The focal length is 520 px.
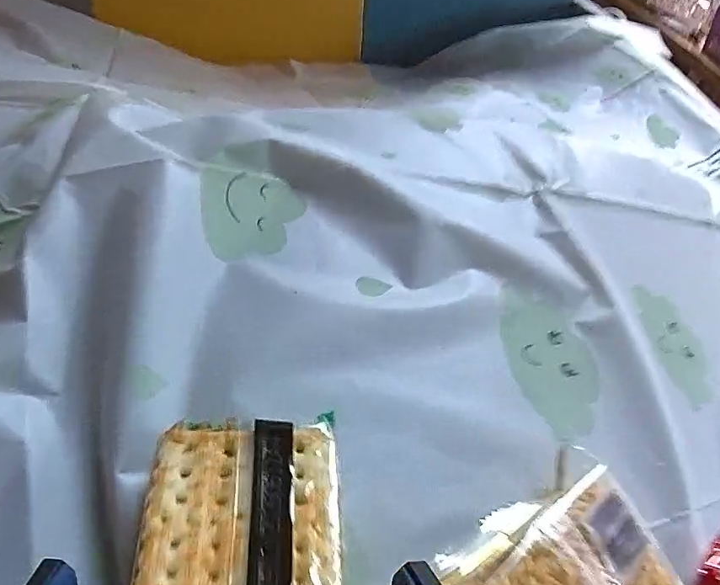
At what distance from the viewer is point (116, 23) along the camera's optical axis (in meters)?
0.58

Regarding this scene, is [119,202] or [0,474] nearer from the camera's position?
[0,474]

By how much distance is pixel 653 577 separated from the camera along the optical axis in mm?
122

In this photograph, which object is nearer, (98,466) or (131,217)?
(98,466)

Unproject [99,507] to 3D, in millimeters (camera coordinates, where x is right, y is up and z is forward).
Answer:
(-69, -57, 118)

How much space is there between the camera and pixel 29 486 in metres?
0.12

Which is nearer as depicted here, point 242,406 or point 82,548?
point 82,548

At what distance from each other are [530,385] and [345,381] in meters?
0.07

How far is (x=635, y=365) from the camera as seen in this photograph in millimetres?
198

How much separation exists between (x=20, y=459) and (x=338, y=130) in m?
0.21

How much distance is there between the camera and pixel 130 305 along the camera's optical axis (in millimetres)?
151

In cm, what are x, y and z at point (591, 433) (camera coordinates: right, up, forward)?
(8.7, -4.5, 17.2)

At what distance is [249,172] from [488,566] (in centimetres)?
17.0

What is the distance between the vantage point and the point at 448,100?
60.8 cm

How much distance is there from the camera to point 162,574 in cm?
8.8

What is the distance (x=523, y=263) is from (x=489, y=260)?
1.7 cm

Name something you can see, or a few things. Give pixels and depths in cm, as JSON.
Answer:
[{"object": "crinkled plastic-covered tabletop", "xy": [322, 261], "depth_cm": 19.0}]

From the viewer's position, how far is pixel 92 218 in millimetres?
168
